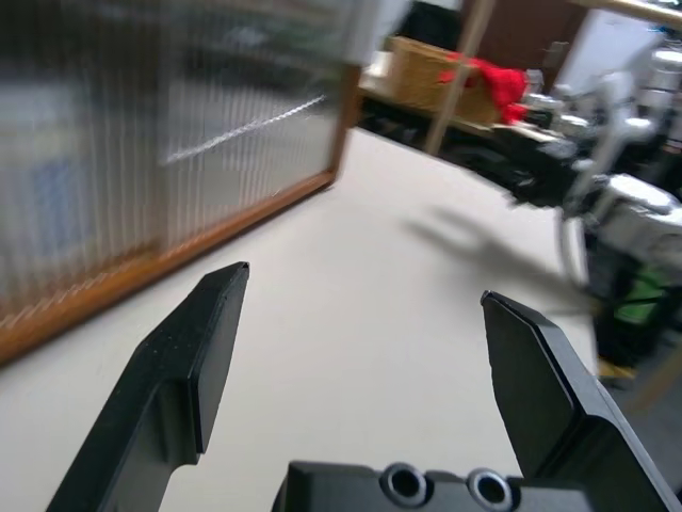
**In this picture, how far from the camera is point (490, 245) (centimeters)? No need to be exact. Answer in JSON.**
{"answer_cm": 45}

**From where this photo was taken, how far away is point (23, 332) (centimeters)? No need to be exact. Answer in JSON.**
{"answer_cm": 20}

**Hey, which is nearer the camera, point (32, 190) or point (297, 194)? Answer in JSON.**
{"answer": "point (32, 190)"}

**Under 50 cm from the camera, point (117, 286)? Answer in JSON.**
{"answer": true}

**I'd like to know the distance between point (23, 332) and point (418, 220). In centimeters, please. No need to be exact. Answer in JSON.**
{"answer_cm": 37}

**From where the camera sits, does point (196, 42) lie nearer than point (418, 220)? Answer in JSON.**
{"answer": true}

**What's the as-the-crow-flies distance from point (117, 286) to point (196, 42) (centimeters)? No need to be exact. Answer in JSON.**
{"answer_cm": 14}

